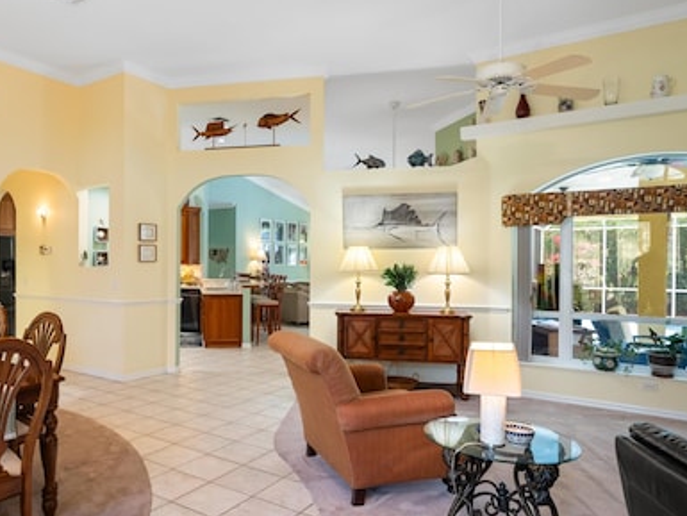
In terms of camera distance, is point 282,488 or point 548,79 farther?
point 548,79

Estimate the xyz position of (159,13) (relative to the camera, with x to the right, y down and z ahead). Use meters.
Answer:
(-1.69, -2.22, 4.67)

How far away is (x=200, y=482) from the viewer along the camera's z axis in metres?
3.24

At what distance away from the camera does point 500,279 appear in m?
5.85

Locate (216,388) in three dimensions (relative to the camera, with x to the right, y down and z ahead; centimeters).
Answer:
(-142, 144, 568)

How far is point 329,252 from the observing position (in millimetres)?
6191

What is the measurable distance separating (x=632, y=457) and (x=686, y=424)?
3.12 metres

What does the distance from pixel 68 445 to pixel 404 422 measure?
2.50m

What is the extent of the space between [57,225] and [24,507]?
4.76 metres

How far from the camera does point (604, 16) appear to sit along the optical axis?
17.3 ft

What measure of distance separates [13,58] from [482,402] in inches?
226

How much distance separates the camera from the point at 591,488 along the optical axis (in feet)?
11.6

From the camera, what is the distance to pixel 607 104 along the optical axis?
5.39 m

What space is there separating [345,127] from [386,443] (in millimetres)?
6596

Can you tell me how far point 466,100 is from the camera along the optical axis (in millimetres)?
7417

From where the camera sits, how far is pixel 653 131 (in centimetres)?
526

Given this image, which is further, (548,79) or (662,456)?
(548,79)

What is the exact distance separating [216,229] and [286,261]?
233cm

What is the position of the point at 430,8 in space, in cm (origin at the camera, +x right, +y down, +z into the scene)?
(73, -219, 488)

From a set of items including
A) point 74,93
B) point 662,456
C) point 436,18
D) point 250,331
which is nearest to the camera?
point 662,456

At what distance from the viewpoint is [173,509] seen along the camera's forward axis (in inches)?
113

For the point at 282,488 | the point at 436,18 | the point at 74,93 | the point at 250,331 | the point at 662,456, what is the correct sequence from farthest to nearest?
the point at 250,331, the point at 74,93, the point at 436,18, the point at 282,488, the point at 662,456

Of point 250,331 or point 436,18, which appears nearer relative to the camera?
point 436,18
